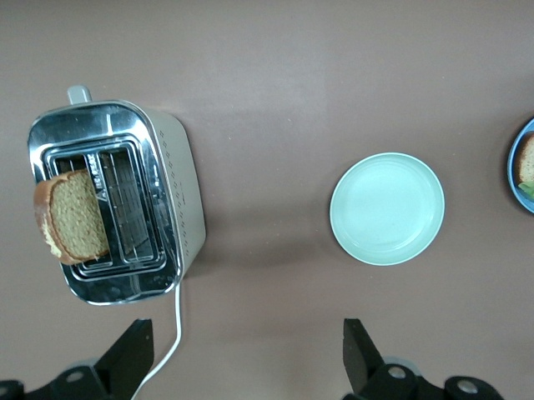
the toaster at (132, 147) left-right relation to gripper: Left
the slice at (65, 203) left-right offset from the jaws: Left 218 millimeters
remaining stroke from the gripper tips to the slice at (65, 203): 198 millimeters
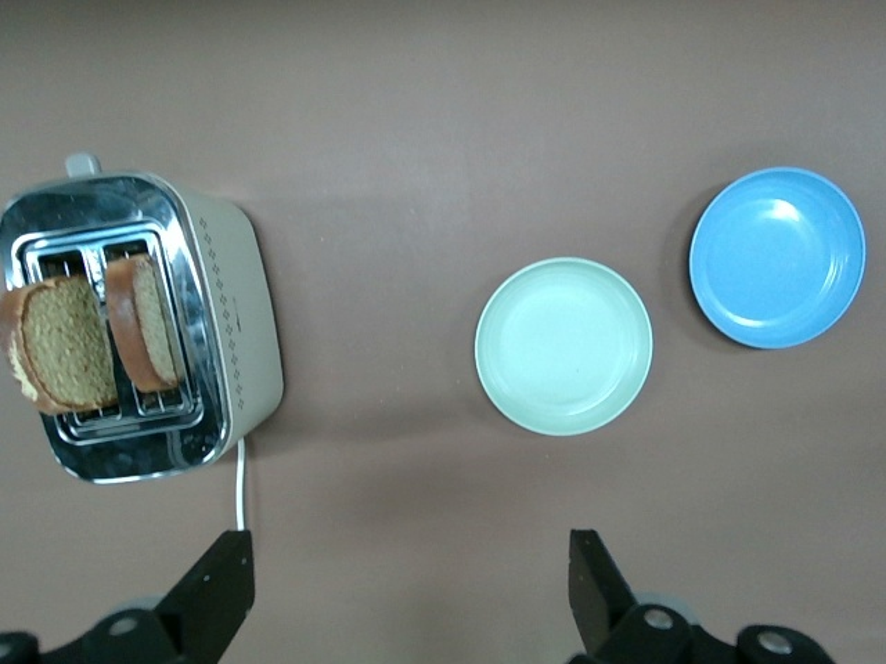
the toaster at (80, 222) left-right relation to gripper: Left
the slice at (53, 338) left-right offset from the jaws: Left 287 millimeters
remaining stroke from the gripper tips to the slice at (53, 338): 240 millimeters
